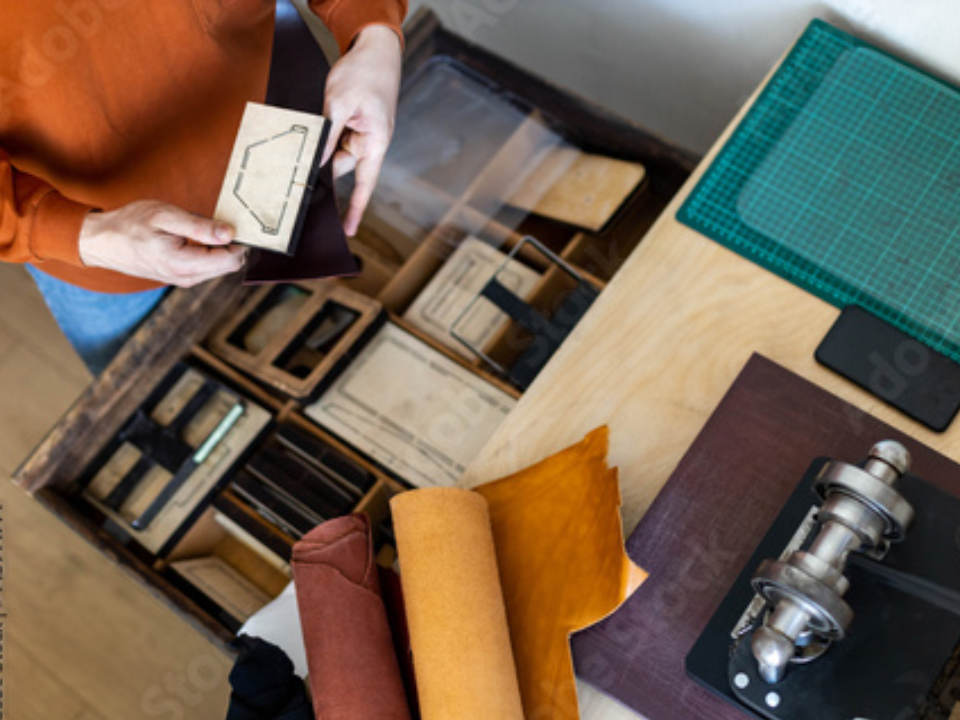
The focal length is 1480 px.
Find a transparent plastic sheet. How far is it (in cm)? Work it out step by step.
Pixel: (453, 159)
Opposite edges: (370, 247), (512, 98)
Size in the image = sqrt((512 - 370)^2 + (247 - 98)^2) = 206 px
Physical size: about 24.8 cm
Depth = focal length * physical size / size in the image = 1480 * 24.8 / 206 = 178.2 cm
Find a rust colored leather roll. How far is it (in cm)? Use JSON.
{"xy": [458, 623], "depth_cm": 109.6}
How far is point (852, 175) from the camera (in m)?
1.299
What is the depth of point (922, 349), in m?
1.219
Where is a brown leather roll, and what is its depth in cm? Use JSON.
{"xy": [349, 641], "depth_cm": 112.4}
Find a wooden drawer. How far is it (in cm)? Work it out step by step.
Pixel: (374, 284)
Opposite edges: (75, 528), (605, 114)
Size in the image = sqrt((605 - 75)^2 + (528 - 114)^2) = 673 px
Physical size: about 76.5 cm
Depth = focal length * physical size / size in the image = 1480 * 76.5 / 673 = 168.2 cm
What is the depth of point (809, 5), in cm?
141.2
